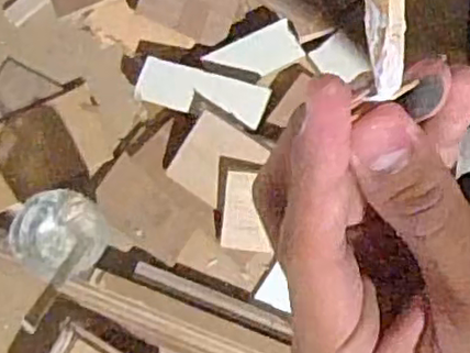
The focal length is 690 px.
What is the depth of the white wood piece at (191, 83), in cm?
59.1
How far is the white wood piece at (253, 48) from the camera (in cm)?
60.5
